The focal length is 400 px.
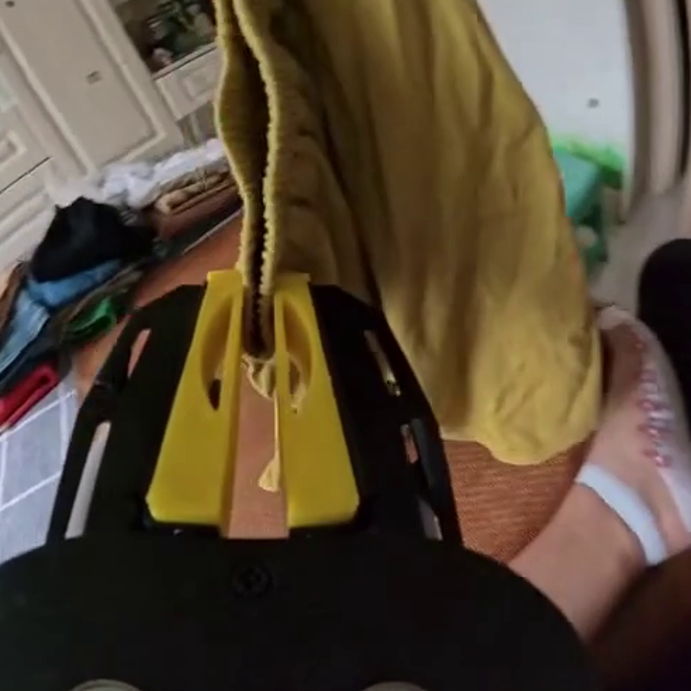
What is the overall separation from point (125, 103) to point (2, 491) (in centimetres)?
211.9

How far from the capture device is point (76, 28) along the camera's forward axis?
1.331 meters

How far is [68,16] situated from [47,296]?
1.625m

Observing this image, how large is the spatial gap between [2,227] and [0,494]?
65.12 inches

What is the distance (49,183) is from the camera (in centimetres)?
170.9

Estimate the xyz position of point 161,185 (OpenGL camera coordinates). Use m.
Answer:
(-0.728, 0.637, -1.379)

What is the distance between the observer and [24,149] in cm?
151.4

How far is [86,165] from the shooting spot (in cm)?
180.9

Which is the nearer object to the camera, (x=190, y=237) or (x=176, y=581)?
(x=176, y=581)

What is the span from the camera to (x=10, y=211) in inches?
63.90

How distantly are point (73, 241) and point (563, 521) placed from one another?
157.6 cm

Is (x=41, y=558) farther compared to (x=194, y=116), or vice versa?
(x=194, y=116)

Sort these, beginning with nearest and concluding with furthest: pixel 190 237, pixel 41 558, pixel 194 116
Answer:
pixel 41 558 → pixel 190 237 → pixel 194 116

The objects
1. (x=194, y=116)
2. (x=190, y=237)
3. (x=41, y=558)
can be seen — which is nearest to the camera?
(x=41, y=558)

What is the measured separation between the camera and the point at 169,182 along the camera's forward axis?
1.382 meters

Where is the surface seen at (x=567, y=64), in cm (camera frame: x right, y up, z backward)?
(115.7, 125.3, -147.1)

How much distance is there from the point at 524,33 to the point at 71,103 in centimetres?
246.2

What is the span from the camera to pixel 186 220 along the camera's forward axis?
4.452ft

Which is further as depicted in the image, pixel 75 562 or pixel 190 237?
pixel 190 237

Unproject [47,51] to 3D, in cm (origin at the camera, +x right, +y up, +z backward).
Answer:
(-152.9, 153.6, -129.6)

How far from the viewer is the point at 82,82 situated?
153.2cm

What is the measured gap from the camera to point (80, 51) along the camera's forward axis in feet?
4.665

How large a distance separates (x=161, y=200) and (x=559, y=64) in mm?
1974
